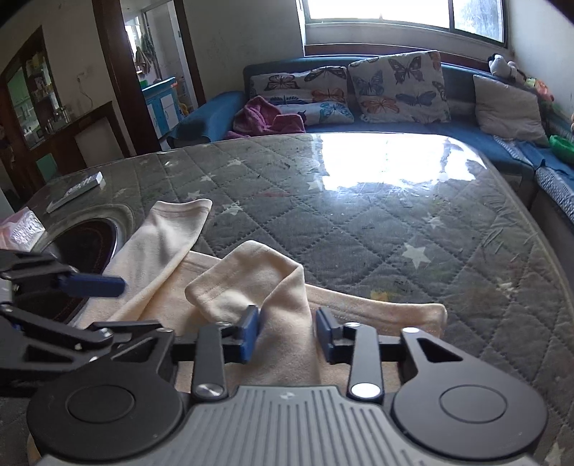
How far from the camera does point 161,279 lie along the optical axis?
21.7 centimetres

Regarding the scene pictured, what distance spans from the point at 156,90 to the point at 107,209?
9.725ft

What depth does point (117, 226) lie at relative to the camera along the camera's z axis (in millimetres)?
328

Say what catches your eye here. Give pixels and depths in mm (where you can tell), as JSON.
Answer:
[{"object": "remote control", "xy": [77, 190], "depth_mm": 440}, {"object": "clear packet", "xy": [22, 229]}, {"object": "quilted grey table", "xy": [359, 233], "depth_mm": 244}]

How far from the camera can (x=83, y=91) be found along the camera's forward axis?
1.670 metres

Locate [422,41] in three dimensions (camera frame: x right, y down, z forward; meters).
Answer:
(1.238, -1.872, 1.614)

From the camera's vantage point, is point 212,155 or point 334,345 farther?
point 212,155

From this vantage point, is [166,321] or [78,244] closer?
[166,321]

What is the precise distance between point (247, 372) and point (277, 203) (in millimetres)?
197

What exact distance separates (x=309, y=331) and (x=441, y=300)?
0.109 meters

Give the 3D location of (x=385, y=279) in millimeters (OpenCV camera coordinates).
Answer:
(80, 24, 202)

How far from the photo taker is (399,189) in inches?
11.28

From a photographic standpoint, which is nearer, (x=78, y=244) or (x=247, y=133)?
(x=78, y=244)

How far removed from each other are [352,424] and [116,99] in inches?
106.00

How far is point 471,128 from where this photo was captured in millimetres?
1235

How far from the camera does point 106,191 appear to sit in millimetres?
425

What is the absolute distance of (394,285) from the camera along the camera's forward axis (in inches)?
7.71

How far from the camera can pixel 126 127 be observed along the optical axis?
200.1 centimetres
